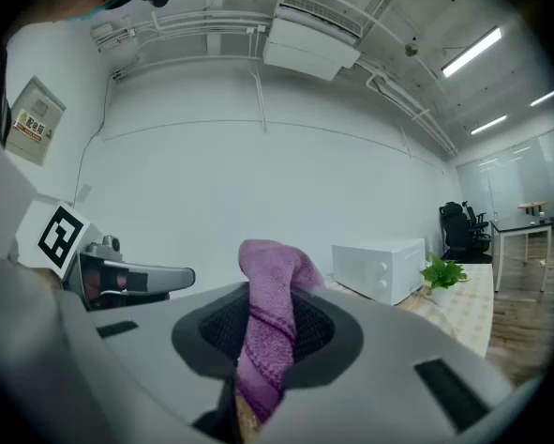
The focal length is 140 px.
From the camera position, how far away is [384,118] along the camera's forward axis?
1735mm

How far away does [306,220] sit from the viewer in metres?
1.16

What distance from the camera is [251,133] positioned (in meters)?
1.08

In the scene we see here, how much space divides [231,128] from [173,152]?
52.1 centimetres

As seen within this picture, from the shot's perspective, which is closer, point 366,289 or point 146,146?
point 366,289

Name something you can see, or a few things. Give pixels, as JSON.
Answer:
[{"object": "cloth", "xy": [270, 268]}]

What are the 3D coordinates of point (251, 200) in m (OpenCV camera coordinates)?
(-0.191, -0.163, 1.045)

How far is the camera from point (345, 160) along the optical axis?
4.434ft

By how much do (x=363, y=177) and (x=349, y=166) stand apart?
0.22m

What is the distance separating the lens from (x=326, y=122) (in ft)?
4.37

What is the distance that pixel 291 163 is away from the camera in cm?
116.7

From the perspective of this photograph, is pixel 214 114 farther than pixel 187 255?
Yes

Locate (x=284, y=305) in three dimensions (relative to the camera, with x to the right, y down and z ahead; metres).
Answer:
(0.005, 0.052, 0.082)

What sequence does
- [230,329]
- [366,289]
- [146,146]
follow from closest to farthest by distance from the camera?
[230,329] → [366,289] → [146,146]

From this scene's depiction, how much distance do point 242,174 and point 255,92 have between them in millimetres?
961

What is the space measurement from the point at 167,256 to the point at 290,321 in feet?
3.66

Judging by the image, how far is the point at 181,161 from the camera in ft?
2.98

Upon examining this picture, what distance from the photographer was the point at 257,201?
1058 millimetres
